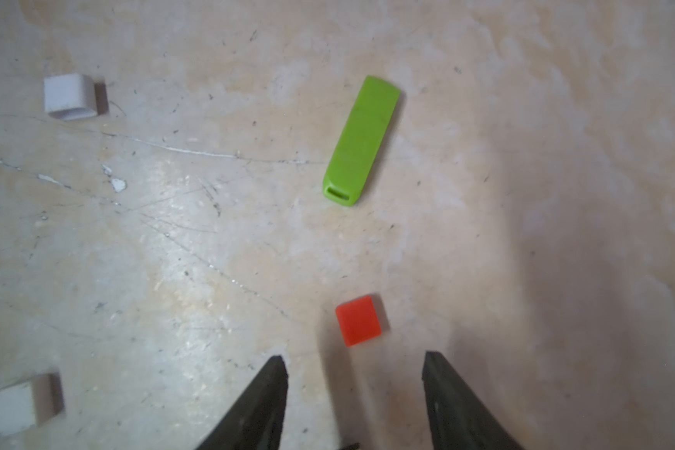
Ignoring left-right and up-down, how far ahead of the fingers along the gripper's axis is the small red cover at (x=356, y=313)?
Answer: Looks like 2.6 centimeters.
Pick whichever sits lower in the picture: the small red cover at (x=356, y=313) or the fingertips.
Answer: The fingertips are lower in the picture.
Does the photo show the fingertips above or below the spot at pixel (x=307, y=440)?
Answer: In the photo, the fingertips are above the spot at pixel (x=307, y=440).
